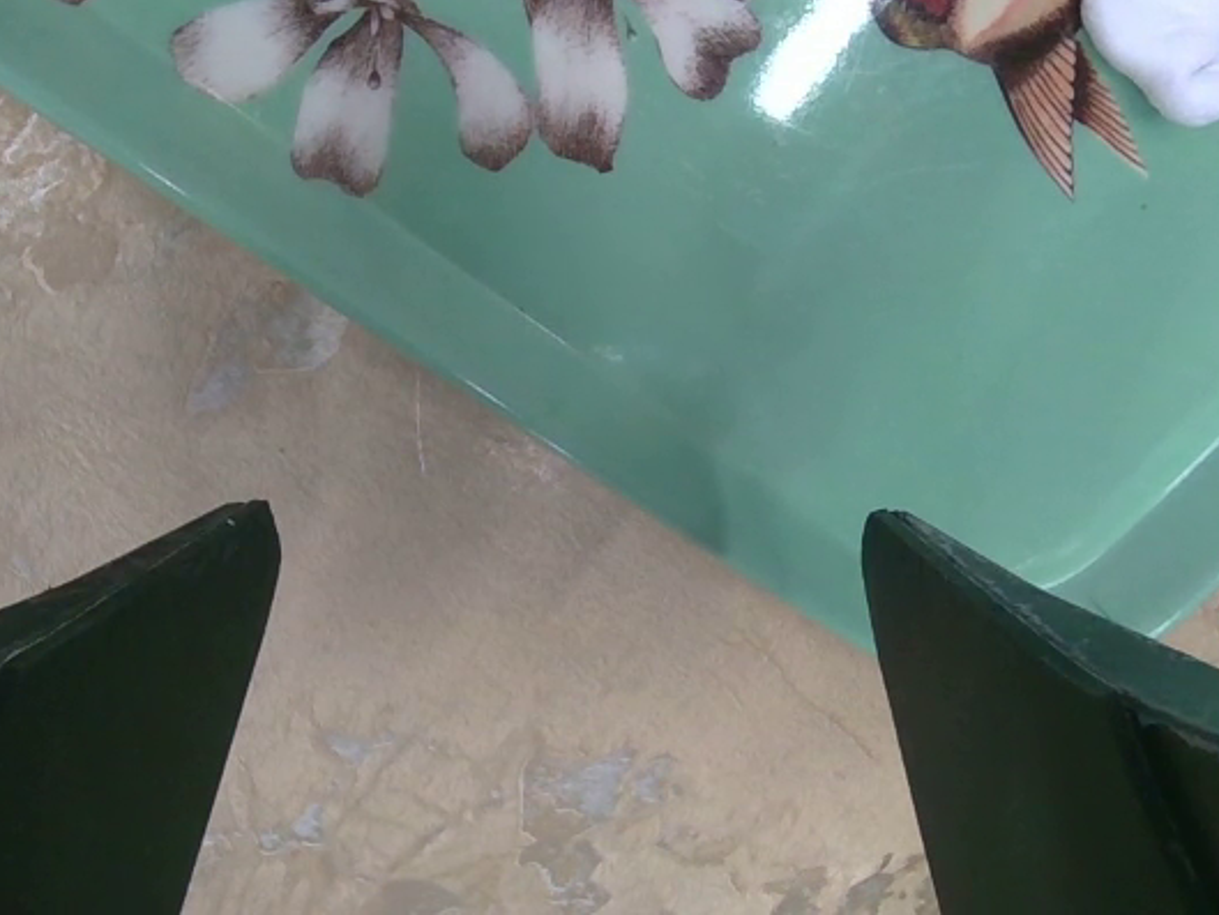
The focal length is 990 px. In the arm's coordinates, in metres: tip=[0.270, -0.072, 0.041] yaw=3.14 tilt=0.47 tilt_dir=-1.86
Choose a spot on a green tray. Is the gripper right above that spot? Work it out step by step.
Green tray: at (809, 321)
Going straight down, the gripper lands at: (548, 446)
Offset right in the picture ~ 0.047 m
Offset up in the picture ~ 0.020 m
Picture right, in the arm's axes = (cos(yaw), sin(yaw)) = (cos(3.14), sin(3.14)) = (-1.000, 0.002)
Picture up, in the arm's axes = (-sin(yaw), cos(yaw)) = (-0.002, -1.000)
Move = offset right * picture right + offset up * picture up = 0.047 * (-1.000, 0.002) + 0.020 * (-0.002, -1.000) = (-0.047, -0.020) m
Target = tip + move = (0.270, -0.072) + (-0.047, -0.020) = (0.223, -0.092) m
Distance to move = sqrt((-0.047)**2 + (-0.020)**2) = 0.051 m
Lined up (within 0.02 m)? 0.051 >= 0.02, so no
